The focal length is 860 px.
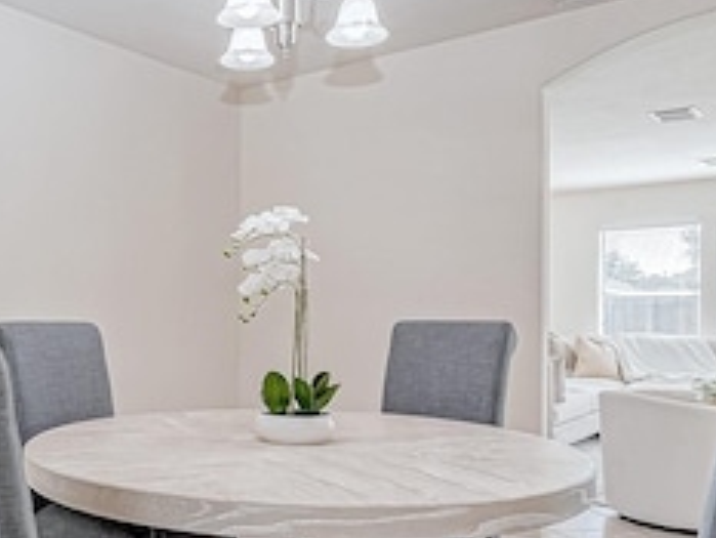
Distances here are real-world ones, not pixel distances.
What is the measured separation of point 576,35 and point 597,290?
237 inches

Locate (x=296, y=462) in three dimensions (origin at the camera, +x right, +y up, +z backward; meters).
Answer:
(-0.14, -0.39, -1.74)

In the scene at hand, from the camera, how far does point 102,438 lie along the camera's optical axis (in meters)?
1.94

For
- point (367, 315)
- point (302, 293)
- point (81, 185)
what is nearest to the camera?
point (302, 293)

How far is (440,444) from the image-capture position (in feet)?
6.72

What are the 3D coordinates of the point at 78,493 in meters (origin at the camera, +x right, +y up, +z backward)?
(-0.50, -0.40, -1.46)

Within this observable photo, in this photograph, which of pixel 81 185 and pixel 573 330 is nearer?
pixel 81 185

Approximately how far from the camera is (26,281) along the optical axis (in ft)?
11.1

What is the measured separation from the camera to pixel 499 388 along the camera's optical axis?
2.78 m

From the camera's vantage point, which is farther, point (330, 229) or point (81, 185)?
point (330, 229)

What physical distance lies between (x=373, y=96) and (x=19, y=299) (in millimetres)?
2108

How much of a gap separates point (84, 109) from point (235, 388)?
1825 mm

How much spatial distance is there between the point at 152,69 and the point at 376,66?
44.8 inches

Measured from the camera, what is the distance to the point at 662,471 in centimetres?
435

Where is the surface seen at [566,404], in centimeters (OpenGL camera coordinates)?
(141, -98, -678)

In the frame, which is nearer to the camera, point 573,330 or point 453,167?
point 453,167

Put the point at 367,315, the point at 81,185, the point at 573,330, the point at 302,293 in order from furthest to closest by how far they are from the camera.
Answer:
the point at 573,330 → the point at 367,315 → the point at 81,185 → the point at 302,293

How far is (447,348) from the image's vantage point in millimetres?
2864

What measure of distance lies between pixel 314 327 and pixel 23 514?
352 cm

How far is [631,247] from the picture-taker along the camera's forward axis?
9.56 meters

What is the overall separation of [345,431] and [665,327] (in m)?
7.71

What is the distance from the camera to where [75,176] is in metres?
3.69

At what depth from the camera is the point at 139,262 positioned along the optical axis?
13.4 ft
